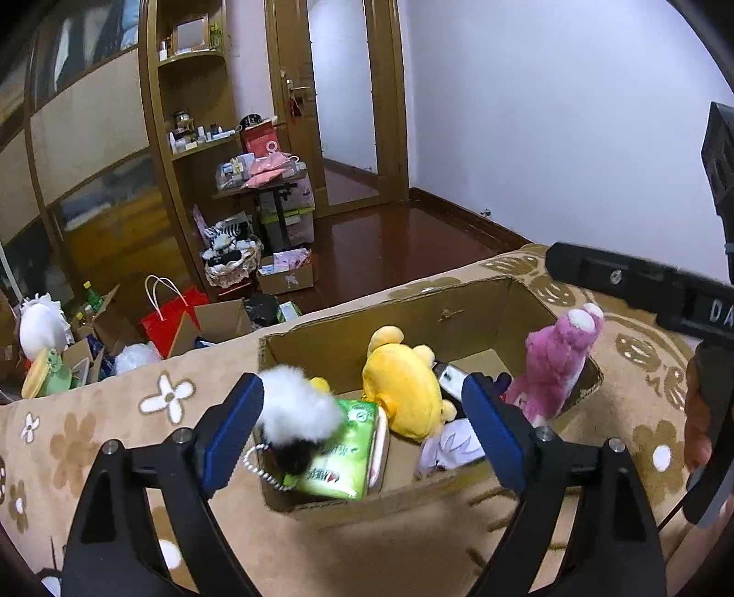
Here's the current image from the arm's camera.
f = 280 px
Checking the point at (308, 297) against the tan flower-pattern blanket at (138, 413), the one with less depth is the tan flower-pattern blanket at (138, 413).
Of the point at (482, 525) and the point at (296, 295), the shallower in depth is the point at (482, 525).
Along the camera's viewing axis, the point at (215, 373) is 32.3 centimetres out.
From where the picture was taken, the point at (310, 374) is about 26.3 centimetres away.
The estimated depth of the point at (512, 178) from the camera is 123.9 centimetres.
